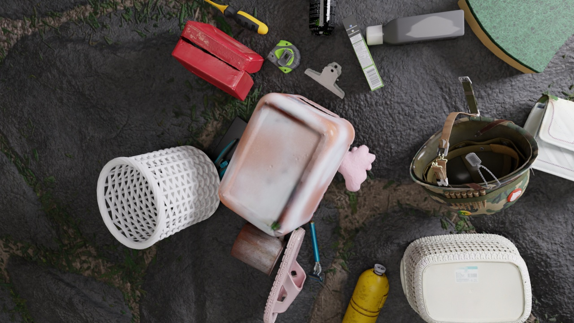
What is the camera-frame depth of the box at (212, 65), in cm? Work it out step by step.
Edges: (178, 41), (253, 84)
Physical span across the line of sight ≈ 18.2 cm
Span in the image = √((253 − 178)² + (84 − 41)²) = 86 px
Focal length ≈ 410 px
Distance from the camera = focal length × physical span / span in the image = 410 × 18.2 / 86 = 86.8 cm
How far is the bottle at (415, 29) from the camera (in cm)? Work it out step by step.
Edges: (365, 35), (464, 22)
Physical span across the line of sight ≈ 19.3 cm
Span in the image = √((464 − 365)² + (35 − 22)²) = 100 px
Distance from the camera = focal length × physical span / span in the image = 410 × 19.3 / 100 = 79.1 cm
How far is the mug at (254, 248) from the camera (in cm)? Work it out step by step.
Edges: (236, 237), (278, 258)
Physical span across the line of sight ≈ 10.8 cm
Span in the image = √((278 − 236)² + (258 − 237)²) = 47 px
Distance from the camera = focal length × physical span / span in the image = 410 × 10.8 / 47 = 94.2 cm
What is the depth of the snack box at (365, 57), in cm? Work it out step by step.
Edges: (347, 16), (377, 89)
Physical span across the line of sight ≈ 15.7 cm
Span in the image = √((377 − 347)² + (89 − 16)²) = 79 px
Distance from the camera = focal length × physical span / span in the image = 410 × 15.7 / 79 = 81.5 cm
